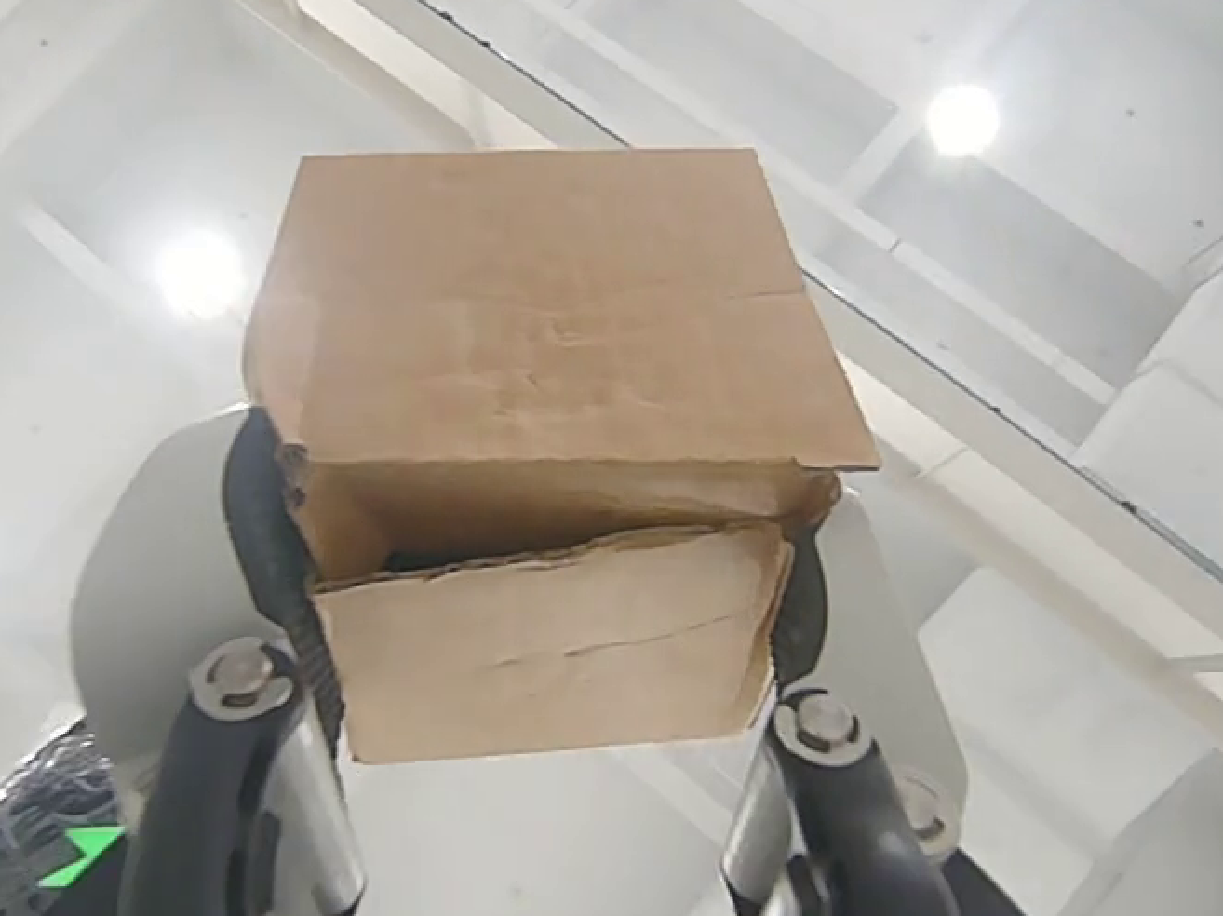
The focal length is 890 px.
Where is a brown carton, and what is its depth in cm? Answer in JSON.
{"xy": [559, 401], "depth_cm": 11.4}
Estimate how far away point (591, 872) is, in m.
5.99
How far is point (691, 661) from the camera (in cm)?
13.3
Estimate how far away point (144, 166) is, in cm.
629.7
